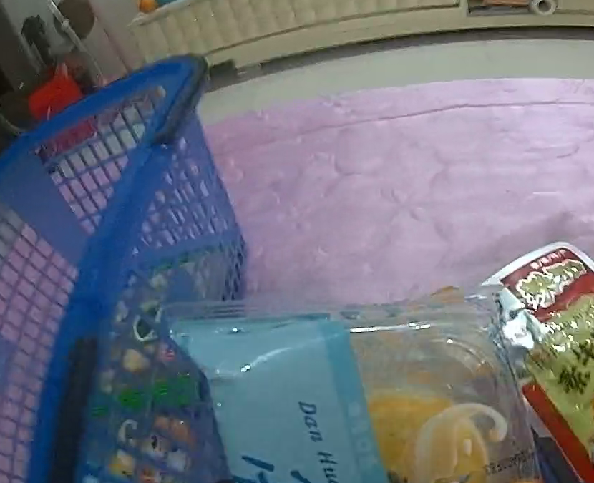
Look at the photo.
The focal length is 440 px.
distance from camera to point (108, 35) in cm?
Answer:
170.9
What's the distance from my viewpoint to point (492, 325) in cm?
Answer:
9.6
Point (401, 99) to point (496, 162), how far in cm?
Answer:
10.8
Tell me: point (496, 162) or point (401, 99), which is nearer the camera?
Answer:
point (496, 162)
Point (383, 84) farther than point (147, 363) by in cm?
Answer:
109.3
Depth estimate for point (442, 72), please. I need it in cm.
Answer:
119.1
